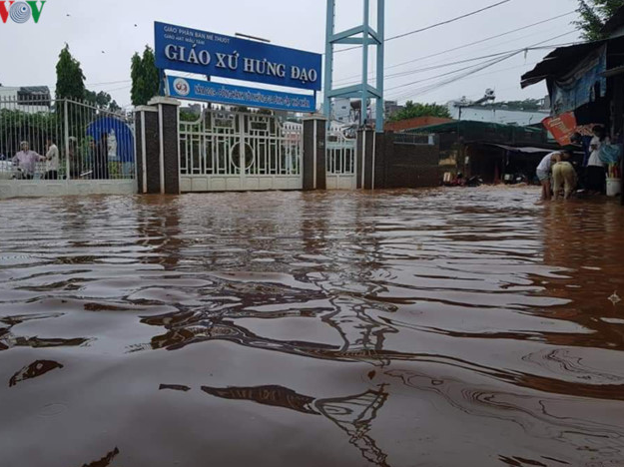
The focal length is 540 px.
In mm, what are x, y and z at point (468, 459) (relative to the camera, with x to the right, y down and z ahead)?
(262, 379, 908)

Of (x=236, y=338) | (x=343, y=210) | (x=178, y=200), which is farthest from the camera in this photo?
(x=178, y=200)

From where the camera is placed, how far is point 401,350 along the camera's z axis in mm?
1472

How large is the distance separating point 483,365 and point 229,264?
1751mm

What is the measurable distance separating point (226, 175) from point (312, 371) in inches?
590

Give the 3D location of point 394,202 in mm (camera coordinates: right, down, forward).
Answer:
(1507, -573, 9853)

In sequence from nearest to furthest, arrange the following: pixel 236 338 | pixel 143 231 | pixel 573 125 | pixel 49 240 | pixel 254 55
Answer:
pixel 236 338 → pixel 49 240 → pixel 143 231 → pixel 573 125 → pixel 254 55

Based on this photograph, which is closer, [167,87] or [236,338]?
[236,338]

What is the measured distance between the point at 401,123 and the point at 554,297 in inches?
1332

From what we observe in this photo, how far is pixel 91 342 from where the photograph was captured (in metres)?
1.54

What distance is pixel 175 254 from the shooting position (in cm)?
324

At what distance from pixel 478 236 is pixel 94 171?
11080 millimetres

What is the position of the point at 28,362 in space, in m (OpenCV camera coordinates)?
(-0.72, 0.33, 1.37)

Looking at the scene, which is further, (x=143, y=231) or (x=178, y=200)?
(x=178, y=200)

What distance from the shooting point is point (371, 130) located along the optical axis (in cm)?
1929

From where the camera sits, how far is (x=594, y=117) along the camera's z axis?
11945mm

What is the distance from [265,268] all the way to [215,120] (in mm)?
13646

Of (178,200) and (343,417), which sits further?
(178,200)

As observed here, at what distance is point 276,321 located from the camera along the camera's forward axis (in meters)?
1.77

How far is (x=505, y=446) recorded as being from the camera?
0.95 metres

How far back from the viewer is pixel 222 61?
51.7 ft

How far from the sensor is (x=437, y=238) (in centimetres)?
415

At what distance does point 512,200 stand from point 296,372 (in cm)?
1041
